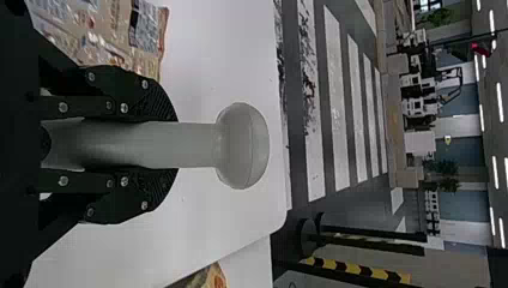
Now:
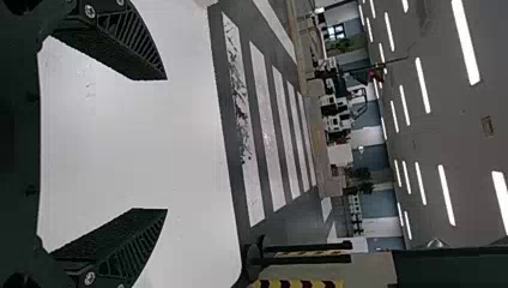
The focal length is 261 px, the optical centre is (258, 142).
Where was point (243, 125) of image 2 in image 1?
[310, 95]
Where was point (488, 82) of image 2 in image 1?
out of view
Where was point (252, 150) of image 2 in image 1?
[317, 123]
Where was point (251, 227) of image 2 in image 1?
[308, 202]
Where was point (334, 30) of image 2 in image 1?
[428, 1]
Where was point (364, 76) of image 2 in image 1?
[464, 49]
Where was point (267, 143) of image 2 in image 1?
[335, 118]
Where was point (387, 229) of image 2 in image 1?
[471, 235]
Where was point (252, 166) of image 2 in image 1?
[316, 139]
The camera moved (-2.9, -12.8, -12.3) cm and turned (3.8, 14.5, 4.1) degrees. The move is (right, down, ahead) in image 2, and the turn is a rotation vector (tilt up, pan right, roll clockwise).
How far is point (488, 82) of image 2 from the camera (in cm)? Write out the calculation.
Same point in image 1: out of view, so can't triangulate
Depth ~ 315.9 cm
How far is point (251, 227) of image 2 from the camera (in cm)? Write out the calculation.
Same point in image 1: (308, 202)
Lens distortion: small
Without the rotation = (308, 202) rotated by (-3.8, -14.5, -4.1) degrees = (246, 218)
Shift in y = 218 - 227 = -9 px, too small to triangulate
Depth ~ 254.0 cm
